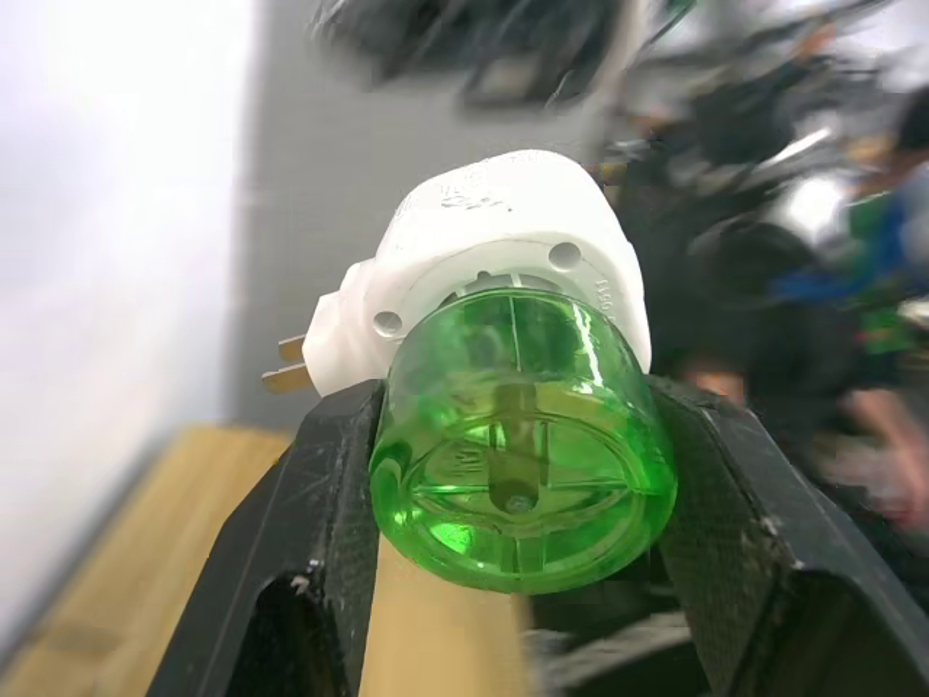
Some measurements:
To pick up the green liquid bottle located at (x=524, y=478), how wide is it across?
About 1.6 inches, judging by the image.
How far into the scene is the green liquid bottle located at (x=524, y=478), counting from the camera?
Its depth is about 3.1 inches.
